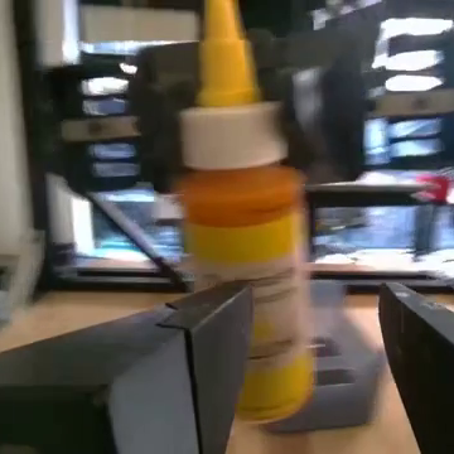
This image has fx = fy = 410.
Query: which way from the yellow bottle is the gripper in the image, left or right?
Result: Right
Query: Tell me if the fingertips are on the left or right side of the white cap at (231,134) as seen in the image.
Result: Right
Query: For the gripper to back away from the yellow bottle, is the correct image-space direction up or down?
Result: Down
